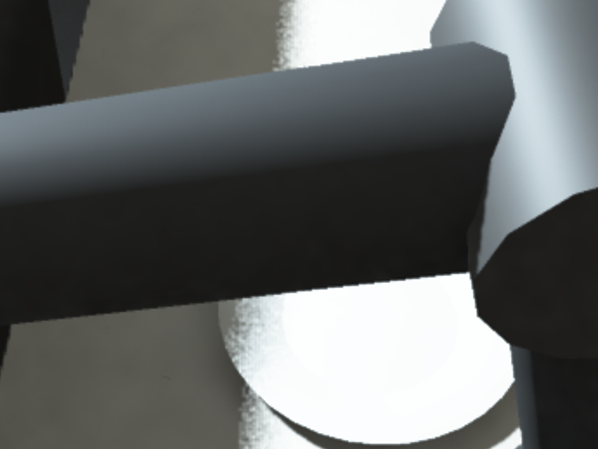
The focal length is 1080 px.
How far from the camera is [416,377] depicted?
2.610 ft

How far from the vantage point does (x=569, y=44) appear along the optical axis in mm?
277

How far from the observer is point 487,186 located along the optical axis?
27.6 centimetres

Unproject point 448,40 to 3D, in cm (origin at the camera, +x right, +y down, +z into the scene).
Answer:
(4.1, -5.1, 31.5)

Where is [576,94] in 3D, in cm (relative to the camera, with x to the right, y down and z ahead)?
(6.4, -3.0, 26.8)

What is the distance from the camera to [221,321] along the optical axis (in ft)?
2.612

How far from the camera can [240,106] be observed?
0.944ft

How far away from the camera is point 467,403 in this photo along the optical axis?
771 mm

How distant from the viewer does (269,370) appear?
2.562 ft

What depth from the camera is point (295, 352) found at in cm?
80.2

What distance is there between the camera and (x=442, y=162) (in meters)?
0.277
